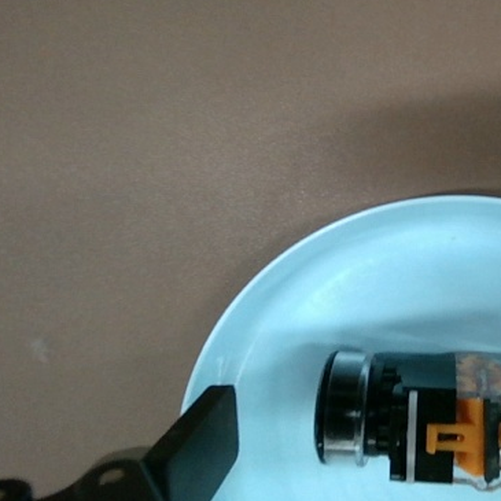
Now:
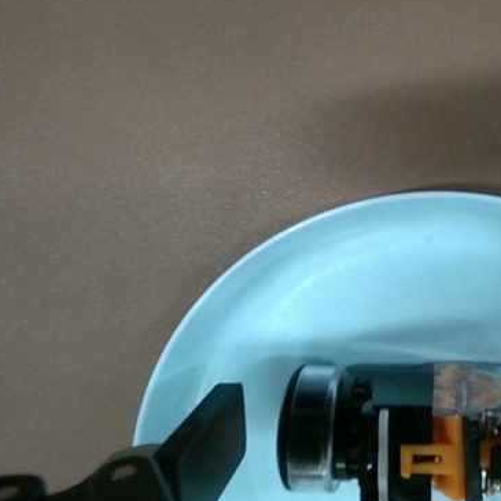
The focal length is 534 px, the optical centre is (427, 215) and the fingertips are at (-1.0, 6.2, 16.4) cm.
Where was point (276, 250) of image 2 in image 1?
[312, 247]
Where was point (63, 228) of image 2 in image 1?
[116, 220]
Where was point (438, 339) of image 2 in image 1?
[459, 330]
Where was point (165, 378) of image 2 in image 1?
[210, 361]
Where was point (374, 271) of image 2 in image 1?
[401, 266]
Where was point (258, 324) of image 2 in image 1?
[295, 314]
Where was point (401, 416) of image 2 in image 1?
[427, 397]
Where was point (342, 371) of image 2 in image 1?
[372, 357]
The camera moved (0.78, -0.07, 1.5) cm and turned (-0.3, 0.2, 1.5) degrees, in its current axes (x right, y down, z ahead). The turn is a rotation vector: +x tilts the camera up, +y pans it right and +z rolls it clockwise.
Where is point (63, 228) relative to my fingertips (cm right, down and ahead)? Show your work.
In image 1: (116, 220)
Lens distortion: small
With the camera's turn undone = (116, 220) rotated by (0.3, -0.2, -1.5) degrees = (114, 225)
Parallax in x = 114 - 63 = 51 px
Pixels from centre = 114 - 427 = -313 px
Depth = (focal length * move right - pixels from centre * move ahead) / parallax = (534 * 0.78 - (-313) * 1.5) / 51 = (416.52 - (-469.5)) / 51 = 886.02 / 51 = 17.4 cm
Right of the camera = (x - centre x) * depth / focal length = (63 - 427) * 17.4 / 534 = -11.9 cm
Down from the camera = (y - centre y) * depth / focal length = (228 - 215) * 17.4 / 534 = 0.4 cm
From the fingertips = (right, down, depth) - fingertips = (-11.9, 0.4, 17.4) - (-1.0, 6.2, 16.4) = (-10.9, -5.8, 1.0) cm
If I closed now, would that point be between the fingertips? no
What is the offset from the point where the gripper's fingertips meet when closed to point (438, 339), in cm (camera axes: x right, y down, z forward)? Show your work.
In image 1: (459, 330)
Lens distortion: small
With the camera's turn undone = (459, 330) rotated by (0.3, -0.2, -1.5) degrees = (460, 326)
Parallax in x = 460 - 438 = 22 px
Pixels from centre = 460 - 427 = 33 px
Depth = (focal length * move right - pixels from centre * move ahead) / parallax = (534 * 0.78 - 33 * 1.5) / 22 = (416.52 - 49.5) / 22 = 367.02 / 22 = 16.7 cm
Right of the camera = (x - centre x) * depth / focal length = (438 - 427) * 16.7 / 534 = 0.3 cm
Down from the camera = (y - centre y) * depth / focal length = (339 - 215) * 16.7 / 534 = 3.9 cm
From the fingertips = (right, down, depth) - fingertips = (0.3, 3.9, 16.7) - (-1.0, 6.2, 16.4) = (1.3, -2.3, 0.3) cm
If I closed now, would that point be between the fingertips? no
